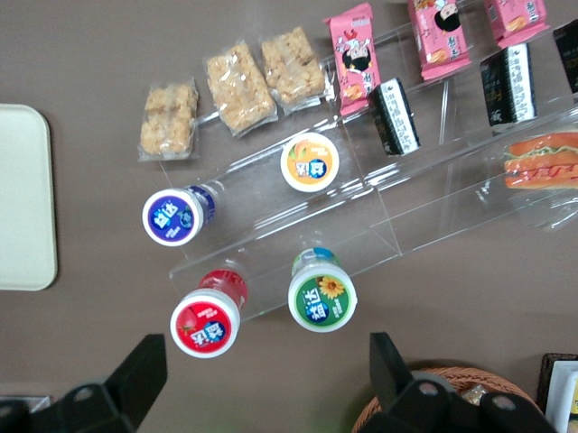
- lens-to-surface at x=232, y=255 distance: 363 mm.
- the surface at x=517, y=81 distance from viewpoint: 337 mm.
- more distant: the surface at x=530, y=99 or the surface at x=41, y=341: The surface at x=41, y=341.
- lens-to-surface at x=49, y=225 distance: 505 mm.
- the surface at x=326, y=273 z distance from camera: 274 mm.
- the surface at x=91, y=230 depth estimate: 508 mm.
